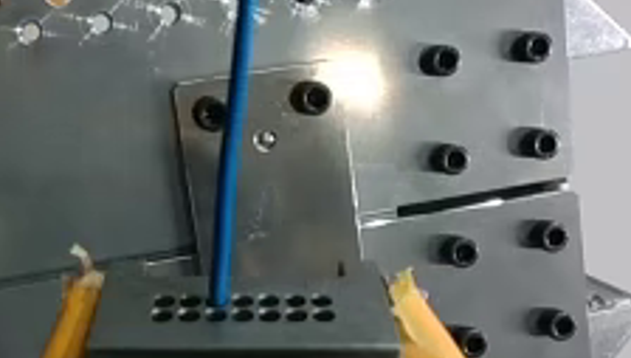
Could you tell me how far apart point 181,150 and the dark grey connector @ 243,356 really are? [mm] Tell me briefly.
Best guess: 154 millimetres.
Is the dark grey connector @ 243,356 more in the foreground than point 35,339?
yes
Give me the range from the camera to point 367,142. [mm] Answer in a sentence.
I'd estimate 262 millimetres.
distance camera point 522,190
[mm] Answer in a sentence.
It's about 280 millimetres away.
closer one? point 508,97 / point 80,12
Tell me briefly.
Should be point 80,12.
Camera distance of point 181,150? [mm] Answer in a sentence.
The depth is 246 millimetres.
